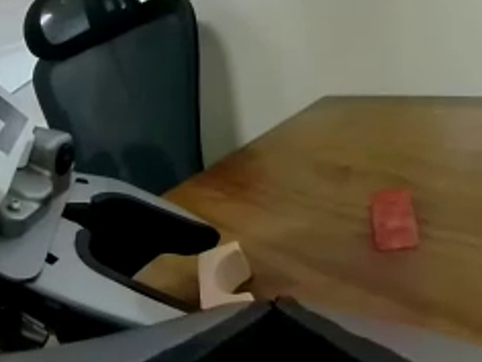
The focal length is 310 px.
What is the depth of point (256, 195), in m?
0.323
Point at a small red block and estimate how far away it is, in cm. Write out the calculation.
Position in the image: (393, 207)
Endpoints: (390, 188), (397, 247)
Size in pixels = √((397 − 390)² + (247 − 188)²) = 59 px
Physical size ≈ 4.2 cm
Distance = focal length × physical size / size in pixels = 310 × 4.2 / 59 = 22.1 cm
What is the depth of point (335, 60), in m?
0.542
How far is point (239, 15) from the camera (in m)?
0.587
